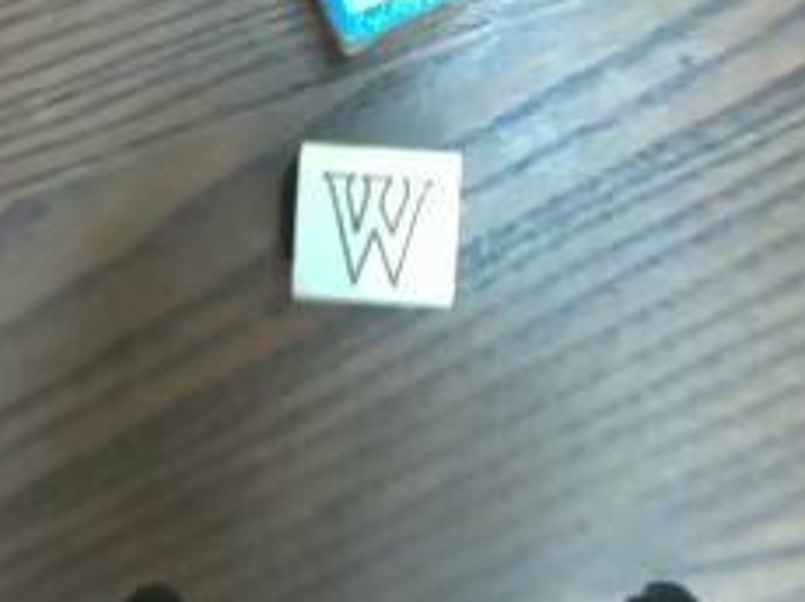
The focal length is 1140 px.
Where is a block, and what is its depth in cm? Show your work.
Location: (376, 194)
Endpoints: (297, 220), (458, 231)
Size in the image = sqrt((458 - 297)^2 + (231 - 220)^2) = 161 px
True size ≈ 3.0 cm
Distance = focal length * true size / size in the image = 1140 * 3.0 / 161 = 21.2 cm
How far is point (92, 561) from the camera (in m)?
0.24
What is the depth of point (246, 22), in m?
0.24
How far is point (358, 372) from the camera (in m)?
0.24
